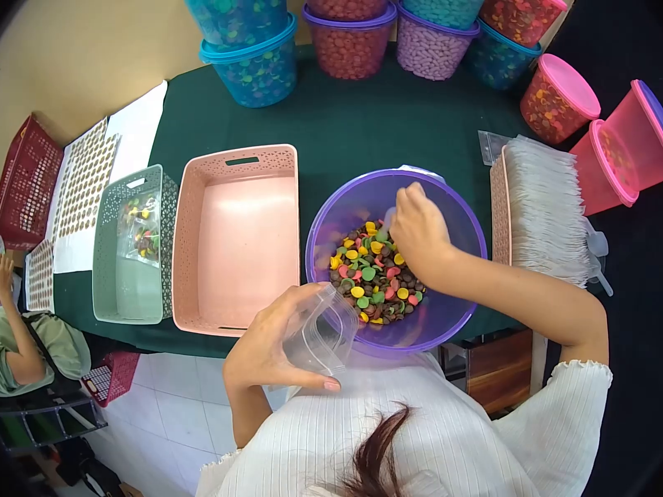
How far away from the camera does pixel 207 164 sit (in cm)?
43.7

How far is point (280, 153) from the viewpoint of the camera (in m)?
0.43

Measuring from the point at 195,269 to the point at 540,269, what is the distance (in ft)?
2.08

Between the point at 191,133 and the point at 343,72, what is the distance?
1.319 ft

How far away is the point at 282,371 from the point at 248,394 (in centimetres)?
6.5

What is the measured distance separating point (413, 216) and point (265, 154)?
306mm

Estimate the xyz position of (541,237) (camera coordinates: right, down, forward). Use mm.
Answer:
(366, -15, 332)

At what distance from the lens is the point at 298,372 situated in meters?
0.21

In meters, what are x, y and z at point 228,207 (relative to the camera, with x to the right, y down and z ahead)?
(-0.207, -0.081, 0.475)

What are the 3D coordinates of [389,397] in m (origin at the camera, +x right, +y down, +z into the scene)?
(0.058, 0.152, 0.223)

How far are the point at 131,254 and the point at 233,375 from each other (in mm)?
436

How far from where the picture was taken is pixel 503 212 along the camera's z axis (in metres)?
0.40

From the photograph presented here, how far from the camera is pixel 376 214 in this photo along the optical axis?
1.433 feet

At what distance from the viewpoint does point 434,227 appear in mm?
235

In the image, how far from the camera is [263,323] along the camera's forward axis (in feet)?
0.71

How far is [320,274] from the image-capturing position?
1.259 ft

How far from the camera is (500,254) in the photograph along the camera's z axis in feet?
1.32

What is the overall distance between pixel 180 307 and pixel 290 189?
30.0 cm
